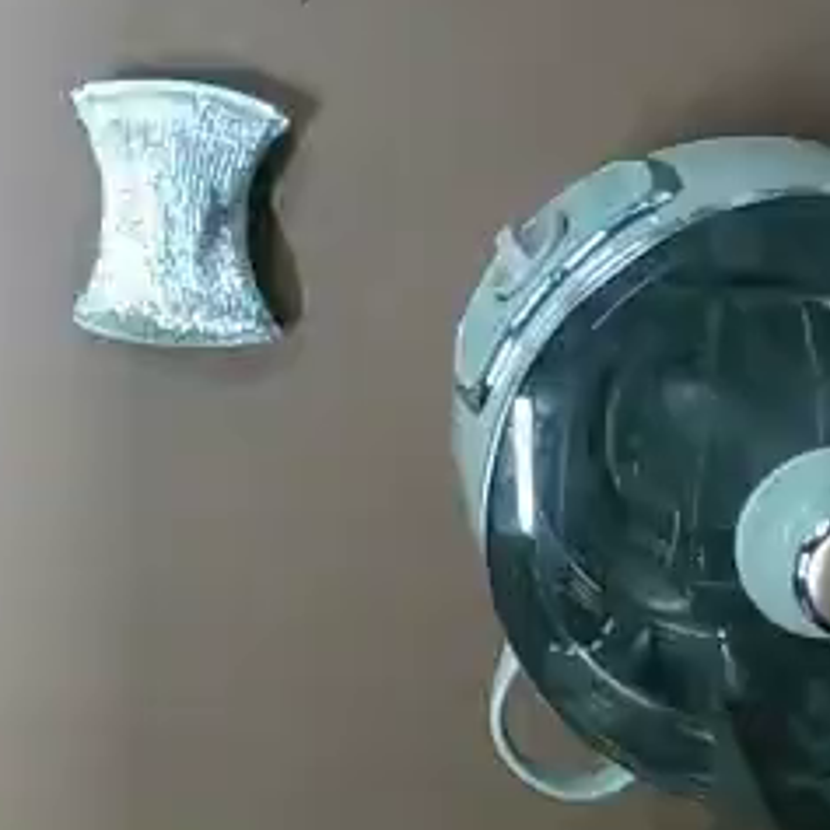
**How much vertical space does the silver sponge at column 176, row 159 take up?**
about 1.8 cm

